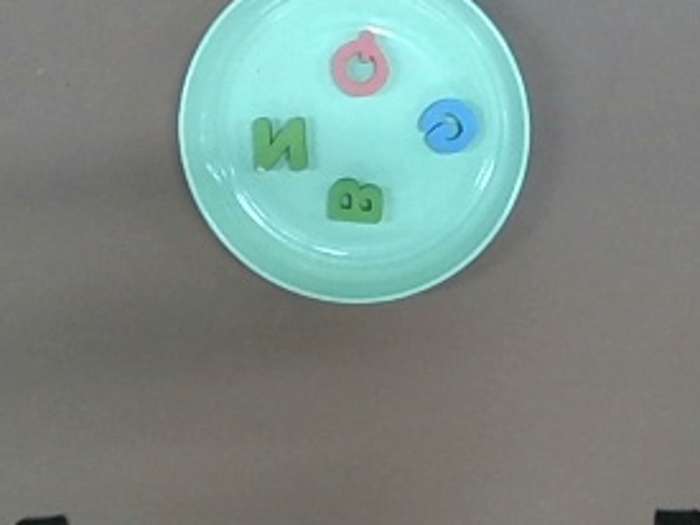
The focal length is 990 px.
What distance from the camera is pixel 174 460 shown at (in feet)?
2.12

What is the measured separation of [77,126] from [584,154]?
301mm

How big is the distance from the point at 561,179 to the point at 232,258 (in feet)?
0.67

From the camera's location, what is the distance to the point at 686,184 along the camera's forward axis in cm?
56.7

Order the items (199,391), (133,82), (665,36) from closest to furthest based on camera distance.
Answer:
1. (665,36)
2. (133,82)
3. (199,391)

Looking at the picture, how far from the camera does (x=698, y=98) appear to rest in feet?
1.81

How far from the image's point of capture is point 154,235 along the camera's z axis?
0.61 m

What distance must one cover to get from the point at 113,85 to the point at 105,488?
0.841ft

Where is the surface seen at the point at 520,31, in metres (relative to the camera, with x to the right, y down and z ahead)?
(0.098, -0.133, 0.554)

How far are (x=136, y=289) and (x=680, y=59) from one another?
0.35m

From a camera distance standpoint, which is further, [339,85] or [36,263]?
[36,263]

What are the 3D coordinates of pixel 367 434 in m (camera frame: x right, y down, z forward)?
(0.012, 0.106, 0.627)

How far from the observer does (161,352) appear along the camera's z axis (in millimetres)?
627

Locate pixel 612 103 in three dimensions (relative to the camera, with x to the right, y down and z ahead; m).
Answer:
(0.153, -0.093, 0.559)

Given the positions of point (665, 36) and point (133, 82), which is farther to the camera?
point (133, 82)

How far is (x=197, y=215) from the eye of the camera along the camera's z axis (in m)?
0.60

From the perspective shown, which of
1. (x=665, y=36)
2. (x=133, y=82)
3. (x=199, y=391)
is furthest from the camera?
(x=199, y=391)

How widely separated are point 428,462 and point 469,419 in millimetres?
39

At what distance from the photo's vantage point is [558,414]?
612 millimetres

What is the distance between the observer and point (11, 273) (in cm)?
62.4

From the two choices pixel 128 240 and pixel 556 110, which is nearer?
pixel 556 110

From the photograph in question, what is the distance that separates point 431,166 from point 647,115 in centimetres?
13.0

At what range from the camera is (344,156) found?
1.897 ft
